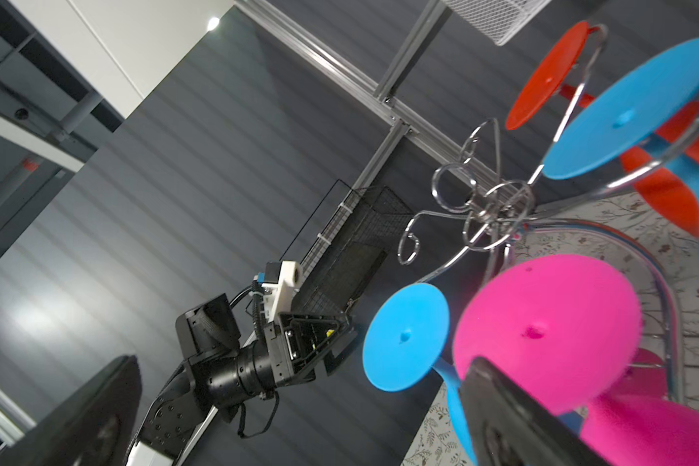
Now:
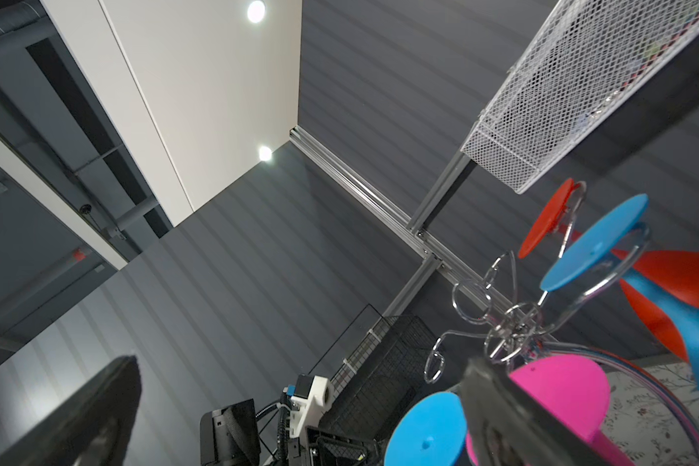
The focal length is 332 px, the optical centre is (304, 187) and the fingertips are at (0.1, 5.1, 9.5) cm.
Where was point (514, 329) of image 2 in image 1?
[499, 212]
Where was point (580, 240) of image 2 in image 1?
[593, 106]
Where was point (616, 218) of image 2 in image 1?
[661, 76]
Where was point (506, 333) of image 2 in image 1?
[490, 218]
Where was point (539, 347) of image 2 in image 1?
[525, 227]
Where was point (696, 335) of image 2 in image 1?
out of view
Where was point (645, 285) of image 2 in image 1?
[676, 159]
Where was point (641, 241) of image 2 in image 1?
out of view
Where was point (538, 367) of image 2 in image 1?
[536, 267]
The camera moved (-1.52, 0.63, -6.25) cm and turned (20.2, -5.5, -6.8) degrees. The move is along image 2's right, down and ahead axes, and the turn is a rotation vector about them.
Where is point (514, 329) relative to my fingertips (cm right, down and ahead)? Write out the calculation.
In image 1: (499, 212)
Lens distortion: small, but non-square pixels can throw off triangulation
Depth ~ 25.5 cm
Right of the camera ~ 16.2 cm
Down from the camera ~ 10.1 cm
From the fingertips = (right, down, depth) - fingertips = (16.2, 10.1, 25.5) - (0.1, 5.1, 9.5) = (16.1, 5.0, 16.0) cm
If I closed now, would that point be between the fingertips? no
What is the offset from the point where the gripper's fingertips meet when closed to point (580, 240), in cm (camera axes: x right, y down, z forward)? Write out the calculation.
In image 1: (593, 106)
Lens distortion: small
Corrected for the turn = (593, 106) rotated by (-20.2, 5.5, 6.8) degrees = (654, 262)
Disparity in x = 654 - 580 = 74 px
Pixels from centre = 654 - 304 = 350 px
Depth = (focal length * move right - pixels from centre * move ahead) / disparity = (332 * (-1.52) - 350 * (-6.25)) / 74 = (-504.64 - (-2187.5)) / 74 = 1682.86 / 74 = 22.7 cm
Right of the camera ~ 19.0 cm
Down from the camera ~ 3.4 cm
From the fingertips = (right, down, depth) - fingertips = (19.0, 3.4, 22.7) - (0.1, 5.1, 9.5) = (18.9, -1.7, 13.2) cm
If I closed now, would that point be between the fingertips? no
